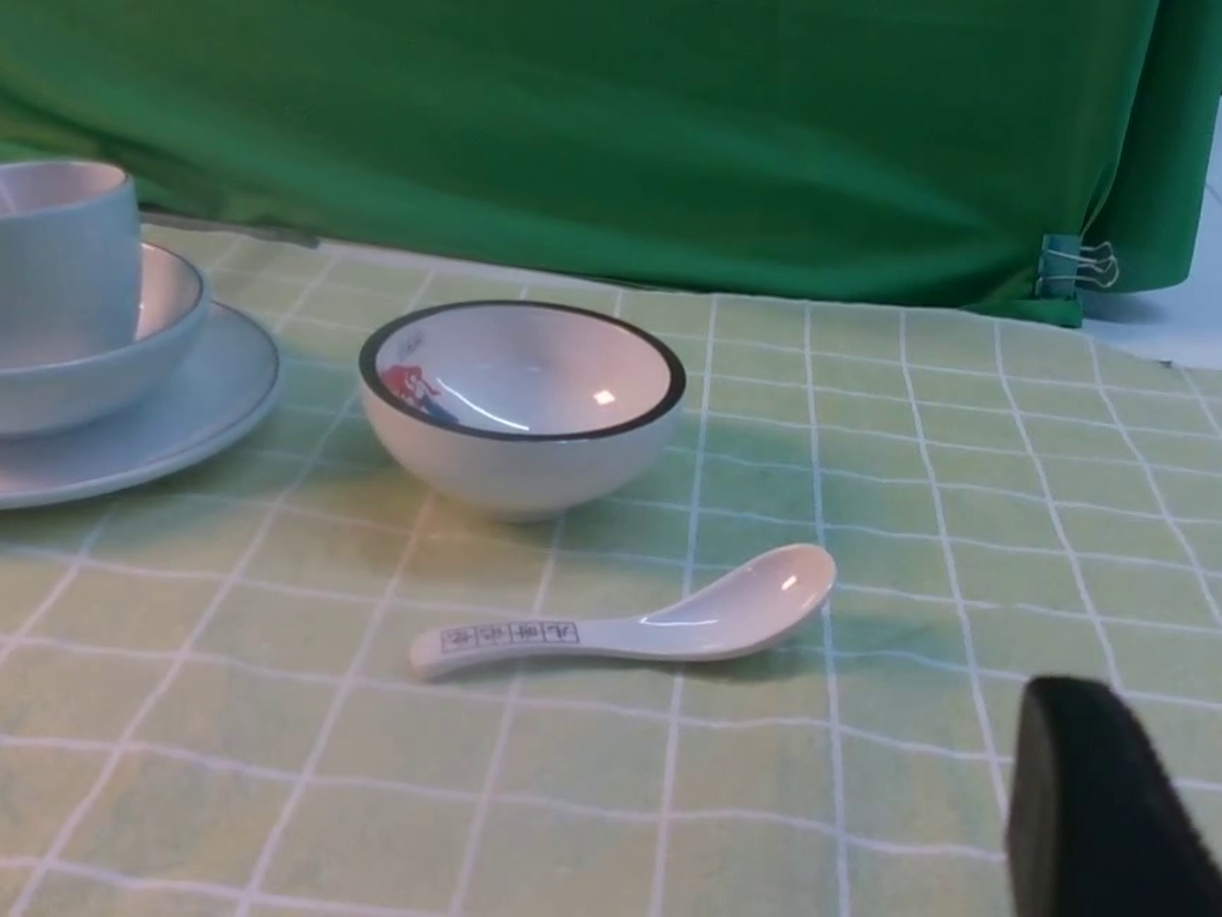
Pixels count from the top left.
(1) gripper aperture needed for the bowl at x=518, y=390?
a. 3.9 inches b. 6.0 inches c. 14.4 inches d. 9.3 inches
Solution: a. 3.9 inches
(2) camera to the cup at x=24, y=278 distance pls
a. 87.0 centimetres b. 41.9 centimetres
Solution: b. 41.9 centimetres
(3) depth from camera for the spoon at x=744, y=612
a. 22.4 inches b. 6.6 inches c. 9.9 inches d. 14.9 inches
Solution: d. 14.9 inches
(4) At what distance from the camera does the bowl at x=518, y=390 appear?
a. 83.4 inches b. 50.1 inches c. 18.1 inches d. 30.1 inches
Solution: c. 18.1 inches
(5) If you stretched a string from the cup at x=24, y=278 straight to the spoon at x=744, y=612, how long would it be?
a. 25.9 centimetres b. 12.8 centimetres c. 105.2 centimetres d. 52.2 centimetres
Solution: a. 25.9 centimetres
